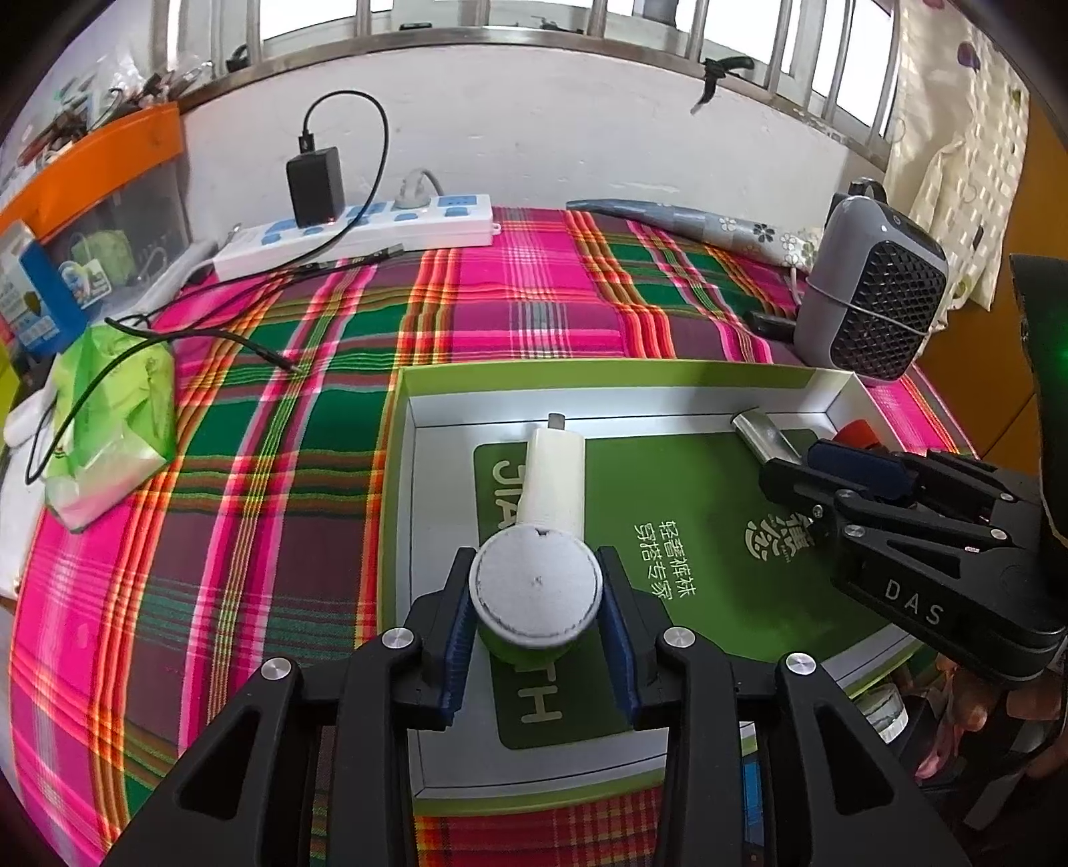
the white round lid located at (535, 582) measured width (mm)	33
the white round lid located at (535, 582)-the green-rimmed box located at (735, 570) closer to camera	white round lid
